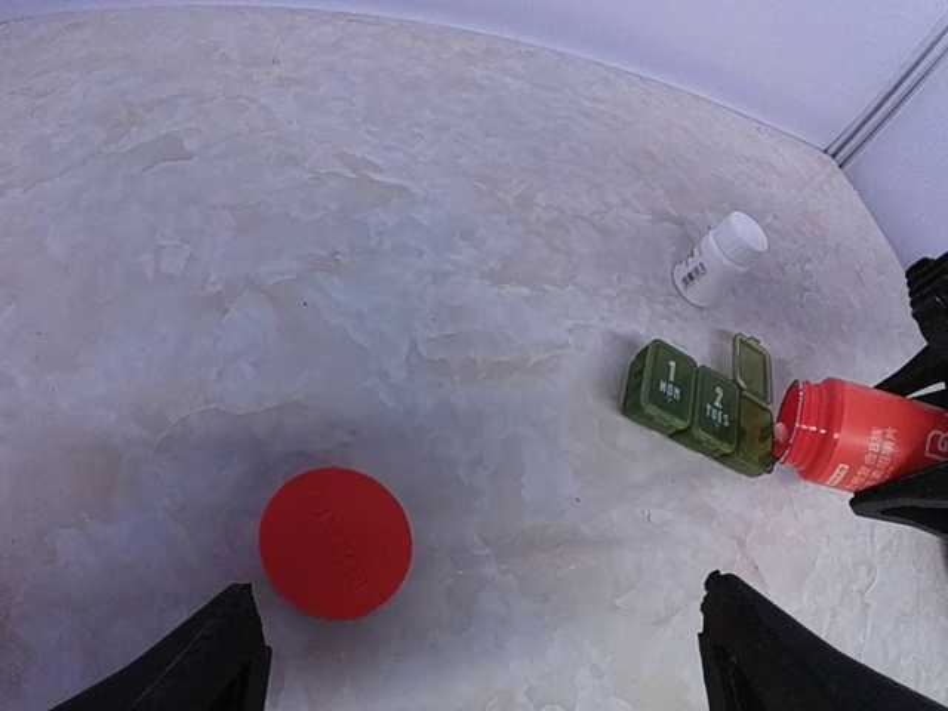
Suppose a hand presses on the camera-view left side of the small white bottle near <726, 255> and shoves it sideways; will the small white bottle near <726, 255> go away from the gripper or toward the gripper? away from the gripper
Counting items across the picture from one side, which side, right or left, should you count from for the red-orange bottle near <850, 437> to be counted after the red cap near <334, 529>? left
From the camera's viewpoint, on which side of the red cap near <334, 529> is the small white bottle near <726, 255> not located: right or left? left
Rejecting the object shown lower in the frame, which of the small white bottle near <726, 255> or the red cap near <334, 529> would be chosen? the small white bottle
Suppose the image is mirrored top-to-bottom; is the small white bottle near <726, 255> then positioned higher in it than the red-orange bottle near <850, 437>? no
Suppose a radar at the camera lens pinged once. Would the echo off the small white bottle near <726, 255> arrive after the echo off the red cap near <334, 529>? yes
